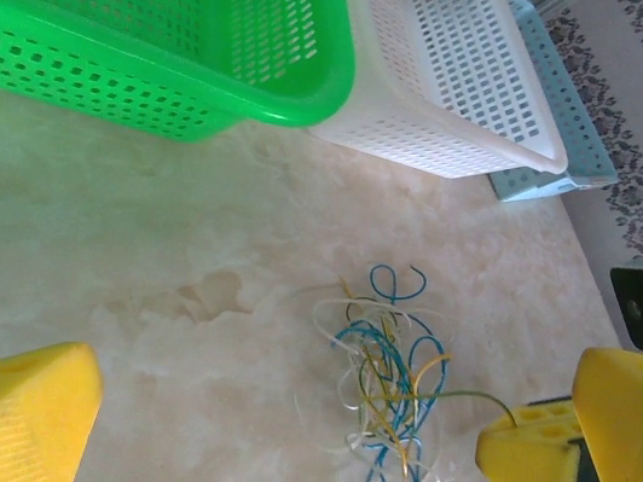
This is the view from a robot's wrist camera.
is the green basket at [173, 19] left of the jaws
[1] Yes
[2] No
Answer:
1
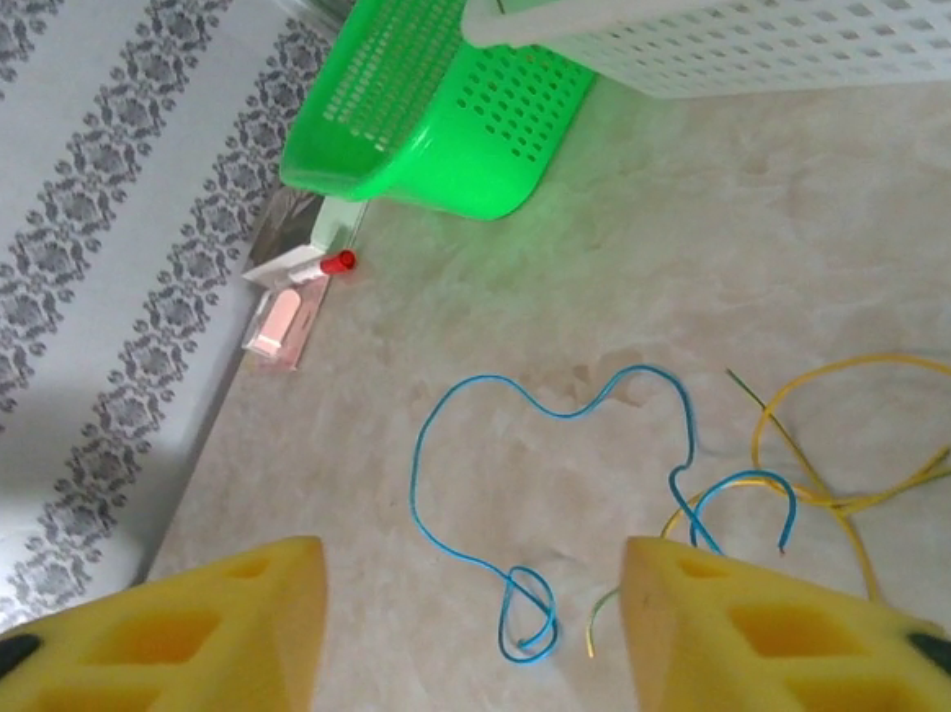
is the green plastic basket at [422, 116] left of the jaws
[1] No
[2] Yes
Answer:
2
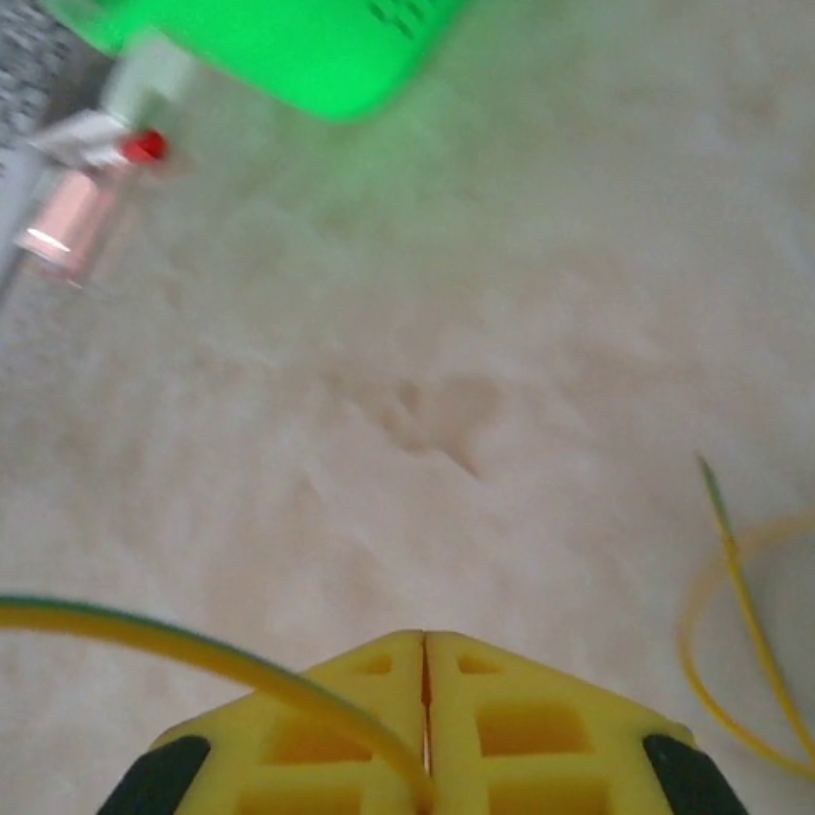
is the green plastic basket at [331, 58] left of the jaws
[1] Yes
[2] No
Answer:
1
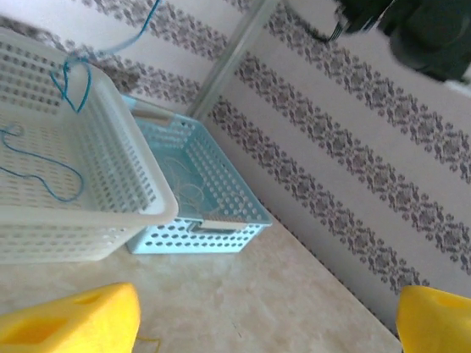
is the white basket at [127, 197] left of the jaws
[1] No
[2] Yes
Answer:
2
